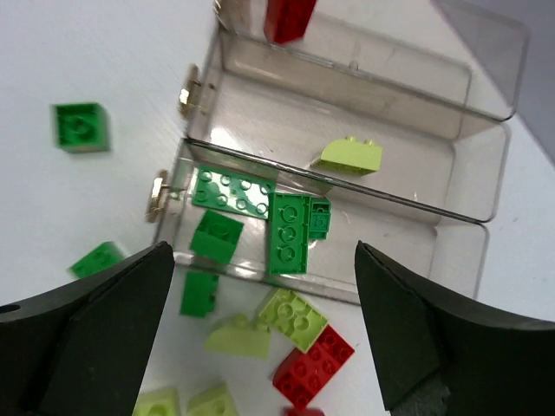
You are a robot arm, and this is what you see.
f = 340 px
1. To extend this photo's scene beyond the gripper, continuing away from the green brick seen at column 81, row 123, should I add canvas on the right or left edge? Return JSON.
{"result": "right"}
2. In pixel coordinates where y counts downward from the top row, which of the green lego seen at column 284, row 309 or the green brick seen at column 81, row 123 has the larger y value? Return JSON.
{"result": "the green lego"}
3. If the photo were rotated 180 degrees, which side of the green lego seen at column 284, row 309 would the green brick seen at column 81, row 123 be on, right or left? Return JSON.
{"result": "right"}
